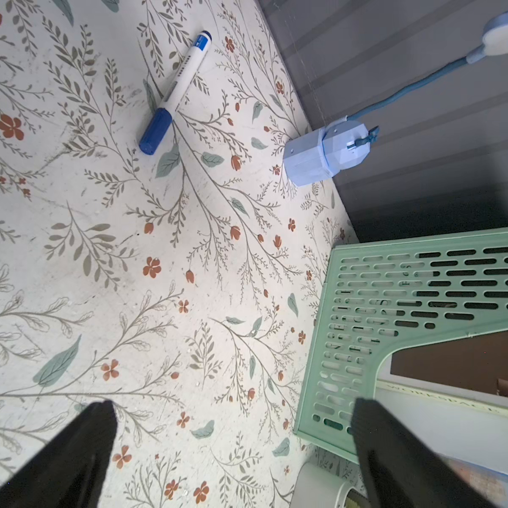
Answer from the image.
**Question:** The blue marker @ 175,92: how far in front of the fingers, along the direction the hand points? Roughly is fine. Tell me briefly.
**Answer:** 22cm or so.

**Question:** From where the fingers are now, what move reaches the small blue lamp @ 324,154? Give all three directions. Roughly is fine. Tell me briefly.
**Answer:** Looks like 12cm right, 3cm up and 30cm forward.

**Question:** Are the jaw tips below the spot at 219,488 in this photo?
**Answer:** No.

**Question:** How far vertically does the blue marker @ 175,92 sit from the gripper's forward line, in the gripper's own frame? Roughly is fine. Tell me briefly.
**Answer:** The blue marker @ 175,92 is 9cm up.

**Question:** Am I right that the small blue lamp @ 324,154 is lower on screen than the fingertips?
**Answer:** No.

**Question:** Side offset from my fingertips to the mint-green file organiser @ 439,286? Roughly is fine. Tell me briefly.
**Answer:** For the mint-green file organiser @ 439,286: 24cm right.

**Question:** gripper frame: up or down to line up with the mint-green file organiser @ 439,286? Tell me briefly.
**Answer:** You'd move down.

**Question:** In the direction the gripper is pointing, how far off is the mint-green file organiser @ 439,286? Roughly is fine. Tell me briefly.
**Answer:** 21cm along the approach axis.

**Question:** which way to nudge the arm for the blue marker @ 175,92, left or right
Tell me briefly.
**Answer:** Pretty sure it's left.

